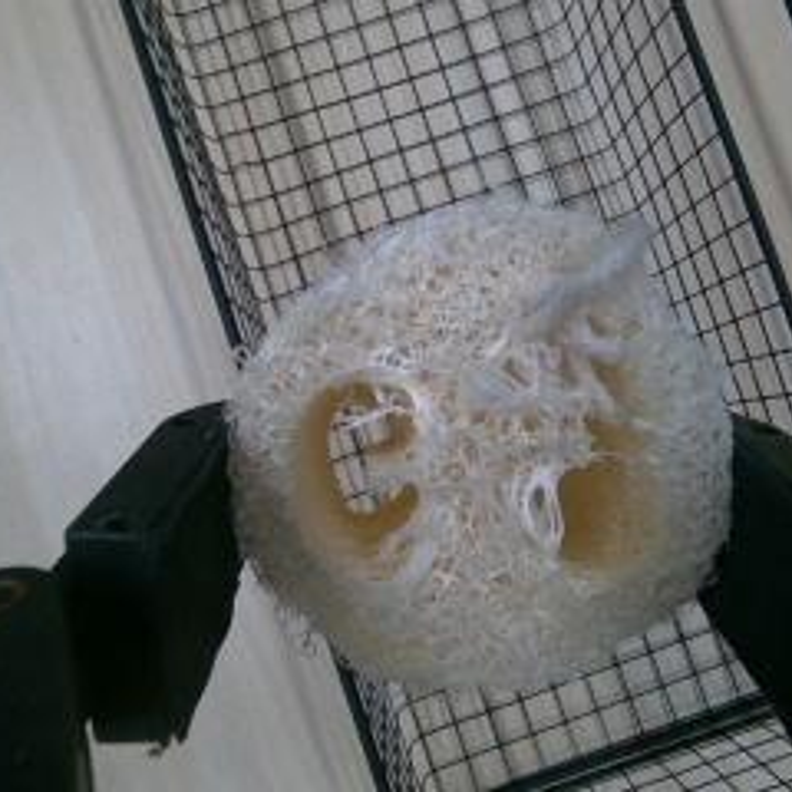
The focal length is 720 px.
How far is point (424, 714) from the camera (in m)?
0.264
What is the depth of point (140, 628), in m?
0.065
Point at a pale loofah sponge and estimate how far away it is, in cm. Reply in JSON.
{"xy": [493, 338], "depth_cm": 7.1}
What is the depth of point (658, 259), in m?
0.267
